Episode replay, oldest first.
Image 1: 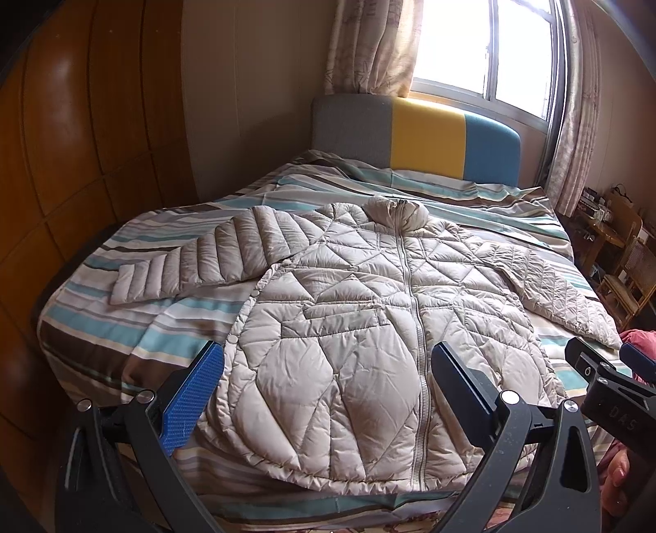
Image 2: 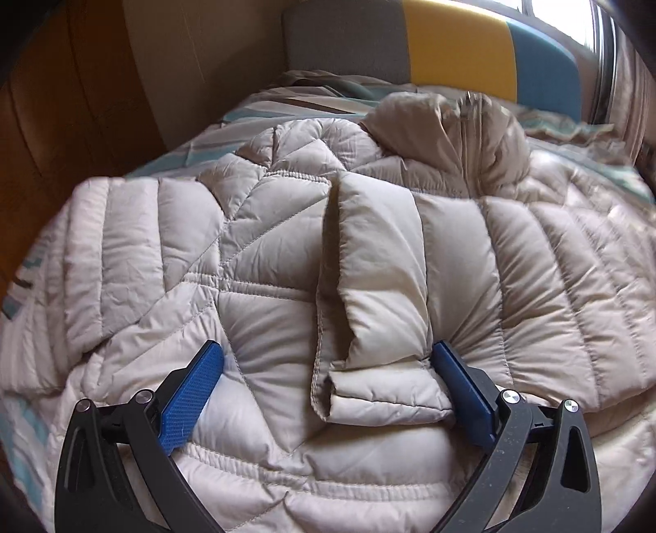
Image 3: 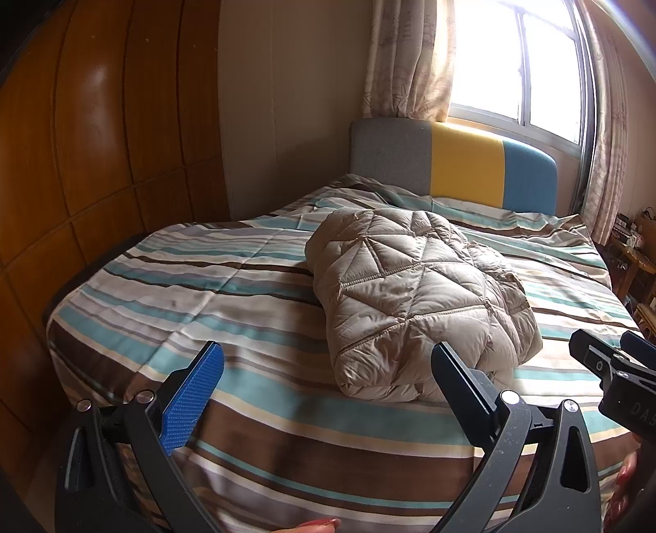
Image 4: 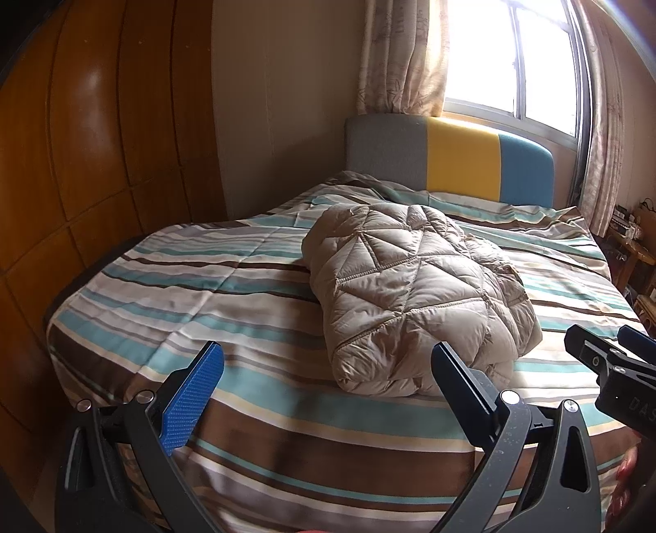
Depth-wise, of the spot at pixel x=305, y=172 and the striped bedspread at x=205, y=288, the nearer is the striped bedspread at x=205, y=288.
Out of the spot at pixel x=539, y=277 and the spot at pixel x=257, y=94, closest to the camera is the spot at pixel x=539, y=277.
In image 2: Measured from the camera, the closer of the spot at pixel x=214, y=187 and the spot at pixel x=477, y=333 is the spot at pixel x=477, y=333.
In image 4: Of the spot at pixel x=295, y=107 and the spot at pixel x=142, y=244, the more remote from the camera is the spot at pixel x=295, y=107.
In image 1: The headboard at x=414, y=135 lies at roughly 39 in from the camera.
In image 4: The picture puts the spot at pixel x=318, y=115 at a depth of 48 in.
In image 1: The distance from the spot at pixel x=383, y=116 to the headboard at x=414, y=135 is 7 in.
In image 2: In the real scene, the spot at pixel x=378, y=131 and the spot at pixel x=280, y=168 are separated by 3 in, point to point.
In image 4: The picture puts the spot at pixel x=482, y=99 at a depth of 39 in.
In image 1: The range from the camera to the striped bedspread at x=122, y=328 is 13 in.
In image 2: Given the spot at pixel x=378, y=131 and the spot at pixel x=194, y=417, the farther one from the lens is the spot at pixel x=378, y=131.
